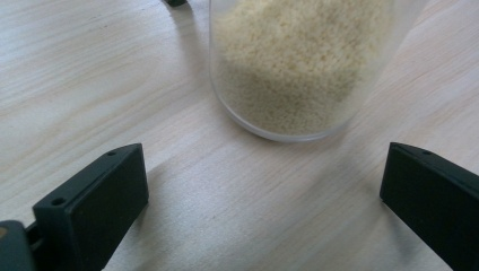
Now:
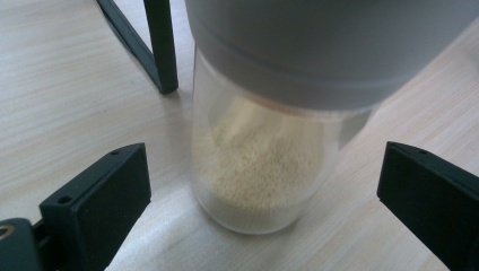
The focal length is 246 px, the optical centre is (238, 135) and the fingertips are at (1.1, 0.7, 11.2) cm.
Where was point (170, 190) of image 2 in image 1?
[186, 104]
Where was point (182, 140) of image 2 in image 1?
[198, 52]
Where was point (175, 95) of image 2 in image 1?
[186, 7]
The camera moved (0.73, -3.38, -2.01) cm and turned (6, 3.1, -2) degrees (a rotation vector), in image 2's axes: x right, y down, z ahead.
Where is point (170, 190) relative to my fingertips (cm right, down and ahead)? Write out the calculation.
Match in image 1: (186, 104)
Lens distortion: small
With the camera's turn undone = (186, 104) rotated by (-6, -3.1, 2) degrees = (173, 128)
Disparity in y = 128 - 190 = -62 px
Pixels from centre = 128 - 135 = -7 px
Depth = (focal length * move down - pixels from centre * move ahead) / disparity = (246 * (-3.38) - (-7) * (-2.01)) / (-62) = (-831.48 - 14.07) / (-62) = -845.55 / (-62) = 13.6 cm
Right of the camera = (x - centre x) * depth / focal length = (170 - 238) * 13.6 / 246 = -3.8 cm
Down from the camera = (y - centre y) * depth / focal length = (190 - 135) * 13.6 / 246 = 3.0 cm
From the fingertips = (right, down, depth) - fingertips = (-3.8, 3.0, 13.6) - (1.1, 0.7, 11.2) = (-4.9, 2.3, 2.4) cm
Between the fingers? no
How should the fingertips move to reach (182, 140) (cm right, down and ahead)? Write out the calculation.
Match in image 1: (198, 52)
Lens distortion: small
With the camera's turn undone = (198, 52) rotated by (-6, -3.1, 2) degrees = (188, 78)
Disparity in y = 78 - 140 = -62 px
Pixels from centre = 78 - 135 = -57 px
Depth = (focal length * move down - pixels from centre * move ahead) / disparity = (246 * (-3.38) - (-57) * (-2.01)) / (-62) = (-831.48 - 114.57) / (-62) = -946.05 / (-62) = 15.3 cm
Right of the camera = (x - centre x) * depth / focal length = (182 - 238) * 15.3 / 246 = -3.5 cm
Down from the camera = (y - centre y) * depth / focal length = (140 - 135) * 15.3 / 246 = 0.3 cm
From the fingertips = (right, down, depth) - fingertips = (-3.5, 0.3, 15.3) - (1.1, 0.7, 11.2) = (-4.6, -0.4, 4.1) cm
Between the fingers? no
